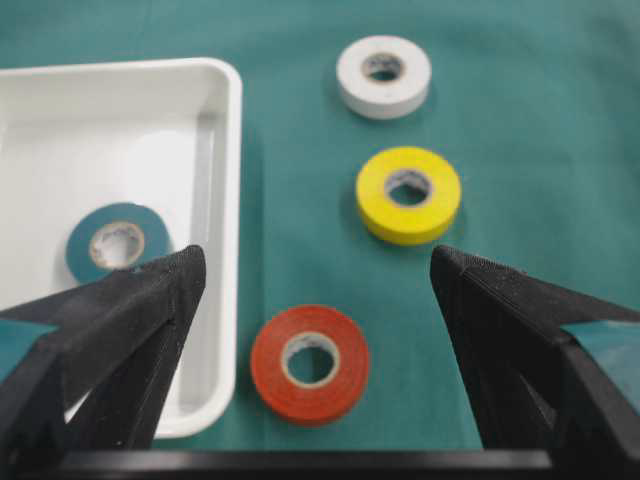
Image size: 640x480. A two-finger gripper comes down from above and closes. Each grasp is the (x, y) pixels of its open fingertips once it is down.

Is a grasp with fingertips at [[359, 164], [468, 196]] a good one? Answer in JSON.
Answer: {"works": true}

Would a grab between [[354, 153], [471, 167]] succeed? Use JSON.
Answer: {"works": false, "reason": "slips"}

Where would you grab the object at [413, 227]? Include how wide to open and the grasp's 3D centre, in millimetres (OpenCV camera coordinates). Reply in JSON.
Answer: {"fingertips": [[346, 190], [466, 209]], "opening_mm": 90, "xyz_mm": [67, -27, 476]}

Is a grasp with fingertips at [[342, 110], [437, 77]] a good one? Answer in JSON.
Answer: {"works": true}

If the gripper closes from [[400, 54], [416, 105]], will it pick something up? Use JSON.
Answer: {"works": false, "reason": "too_narrow"}

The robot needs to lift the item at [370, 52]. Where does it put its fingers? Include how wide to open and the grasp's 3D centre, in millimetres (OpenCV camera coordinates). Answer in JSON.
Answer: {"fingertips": [[329, 78], [436, 85]], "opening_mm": 90, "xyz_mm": [56, -130, 538]}

